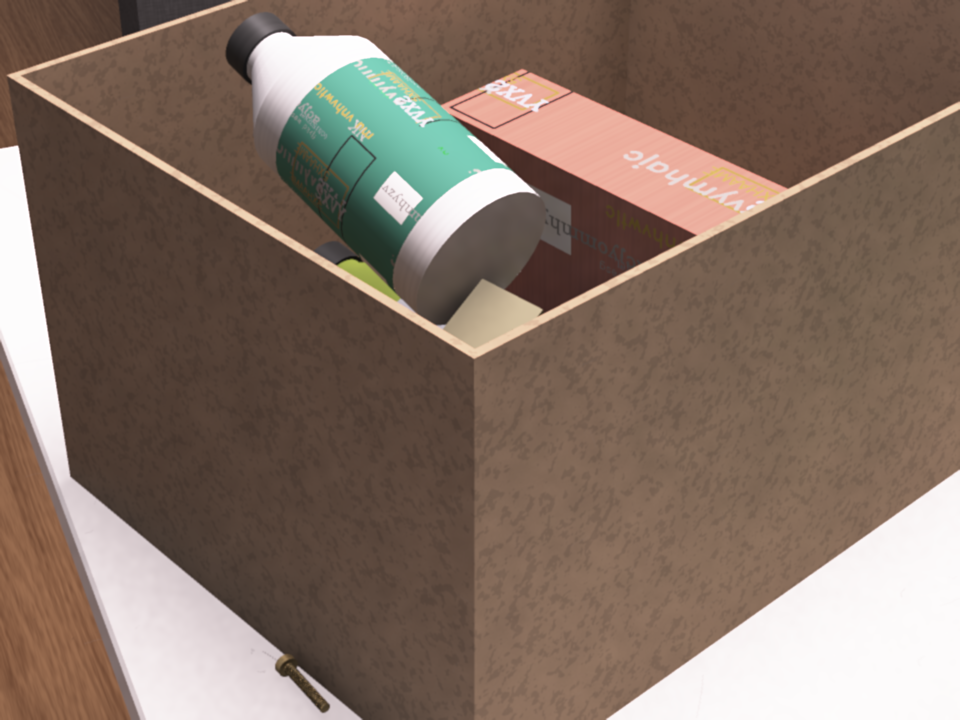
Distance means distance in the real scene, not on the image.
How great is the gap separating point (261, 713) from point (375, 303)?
0.226 meters

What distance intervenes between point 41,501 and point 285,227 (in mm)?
1479

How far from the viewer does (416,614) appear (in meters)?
0.700

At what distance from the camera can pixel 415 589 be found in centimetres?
69.3

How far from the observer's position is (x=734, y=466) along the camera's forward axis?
2.476 feet

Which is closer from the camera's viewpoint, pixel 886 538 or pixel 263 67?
pixel 263 67

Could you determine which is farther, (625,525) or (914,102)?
(914,102)

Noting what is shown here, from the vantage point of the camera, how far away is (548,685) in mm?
725

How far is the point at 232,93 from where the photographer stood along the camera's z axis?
0.872m

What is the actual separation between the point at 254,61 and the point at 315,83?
0.173 feet

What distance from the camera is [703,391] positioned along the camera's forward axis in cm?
71.3

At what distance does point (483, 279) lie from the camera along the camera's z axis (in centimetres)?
74.6

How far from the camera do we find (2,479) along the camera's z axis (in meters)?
2.355

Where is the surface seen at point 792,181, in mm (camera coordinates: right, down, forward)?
(174, -100, 1010)

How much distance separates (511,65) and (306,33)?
0.153m

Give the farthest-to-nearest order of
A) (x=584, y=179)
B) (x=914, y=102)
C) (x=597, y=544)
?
(x=914, y=102), (x=584, y=179), (x=597, y=544)

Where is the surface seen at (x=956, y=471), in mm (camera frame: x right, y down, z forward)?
(241, 56, 913)
